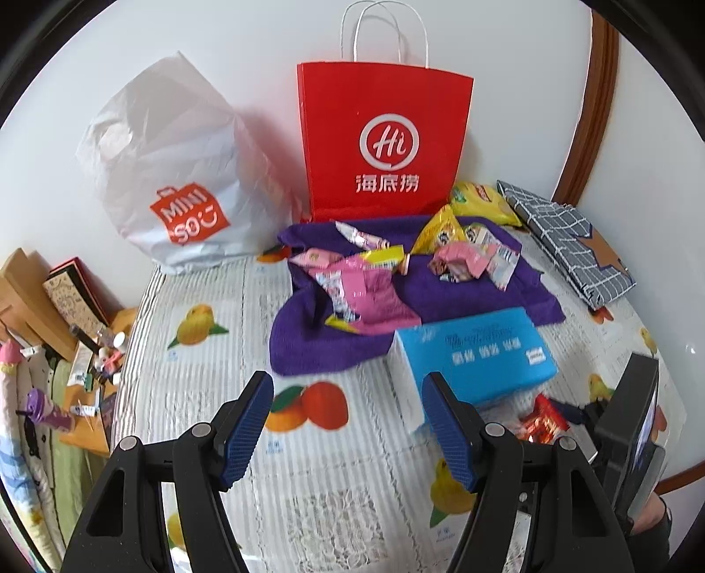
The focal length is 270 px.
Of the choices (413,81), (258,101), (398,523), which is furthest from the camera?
(258,101)

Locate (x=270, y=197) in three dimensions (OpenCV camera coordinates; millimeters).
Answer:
(-104, -147, 337)

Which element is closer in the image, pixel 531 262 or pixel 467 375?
pixel 467 375

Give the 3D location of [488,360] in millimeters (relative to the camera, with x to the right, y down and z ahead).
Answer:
(123, 47, 209)

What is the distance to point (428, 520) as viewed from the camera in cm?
16.8

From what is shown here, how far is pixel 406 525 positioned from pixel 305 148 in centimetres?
42.7

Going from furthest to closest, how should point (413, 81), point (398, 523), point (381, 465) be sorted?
point (413, 81) → point (381, 465) → point (398, 523)

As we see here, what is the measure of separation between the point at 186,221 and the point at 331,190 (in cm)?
20.7

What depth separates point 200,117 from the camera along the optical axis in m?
0.206

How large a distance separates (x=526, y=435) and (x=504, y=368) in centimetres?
7.6

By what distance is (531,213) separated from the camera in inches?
15.98

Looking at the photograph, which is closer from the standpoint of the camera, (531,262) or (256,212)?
(256,212)

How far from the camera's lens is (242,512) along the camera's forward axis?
173 millimetres

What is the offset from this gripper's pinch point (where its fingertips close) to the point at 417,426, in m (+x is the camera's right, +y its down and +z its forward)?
(0.058, 0.065, 0.074)

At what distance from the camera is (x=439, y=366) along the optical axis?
208 millimetres

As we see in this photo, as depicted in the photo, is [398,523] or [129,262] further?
[129,262]

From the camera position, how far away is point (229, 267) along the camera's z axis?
0.378m

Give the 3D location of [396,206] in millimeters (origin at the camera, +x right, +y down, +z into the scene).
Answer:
(77, -154, 394)

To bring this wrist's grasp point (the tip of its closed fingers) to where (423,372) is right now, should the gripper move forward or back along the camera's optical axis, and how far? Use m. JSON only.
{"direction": "forward", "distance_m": 0.076}

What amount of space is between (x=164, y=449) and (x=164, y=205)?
12.72 inches

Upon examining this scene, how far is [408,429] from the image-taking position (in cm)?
22.5

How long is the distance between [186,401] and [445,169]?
18.06 inches

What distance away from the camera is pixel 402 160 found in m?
0.337

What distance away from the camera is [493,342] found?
0.722 feet

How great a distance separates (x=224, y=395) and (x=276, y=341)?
0.082 metres

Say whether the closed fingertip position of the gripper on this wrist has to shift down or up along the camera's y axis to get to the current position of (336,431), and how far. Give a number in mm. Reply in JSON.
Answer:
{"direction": "down", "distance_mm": 80}

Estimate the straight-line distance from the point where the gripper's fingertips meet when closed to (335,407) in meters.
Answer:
0.132
